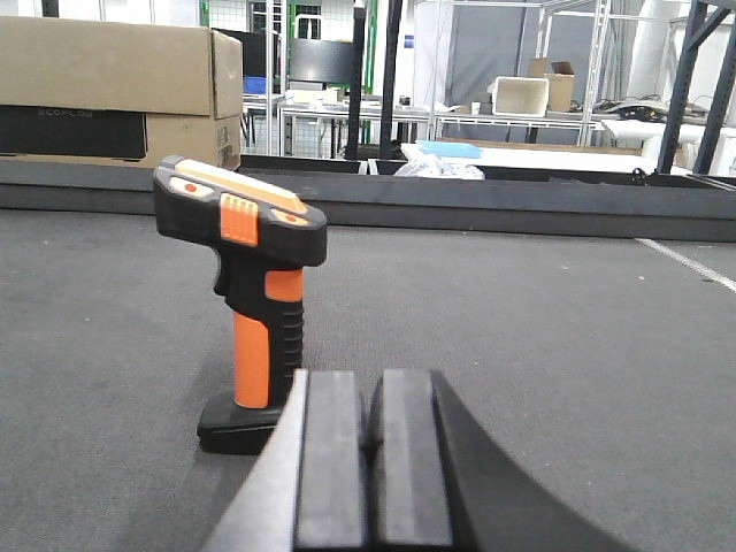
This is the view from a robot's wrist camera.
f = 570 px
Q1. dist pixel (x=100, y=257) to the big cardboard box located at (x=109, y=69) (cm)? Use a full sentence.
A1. The big cardboard box located at (x=109, y=69) lies at a distance from pixel (x=100, y=257) of about 31.6 cm.

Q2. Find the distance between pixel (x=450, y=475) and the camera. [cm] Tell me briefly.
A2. Along the camera's viewing axis, pixel (x=450, y=475) is 8.3 cm out.

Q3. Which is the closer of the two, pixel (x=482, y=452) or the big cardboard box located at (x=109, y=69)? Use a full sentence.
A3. Pixel (x=482, y=452) and the big cardboard box located at (x=109, y=69) differ in depth, and the closer of them is pixel (x=482, y=452).

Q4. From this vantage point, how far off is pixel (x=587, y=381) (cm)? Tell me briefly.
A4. The depth at pixel (x=587, y=381) is 49.5 cm.

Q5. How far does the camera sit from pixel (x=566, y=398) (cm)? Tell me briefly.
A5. The range from the camera to pixel (x=566, y=398) is 46.6 cm.

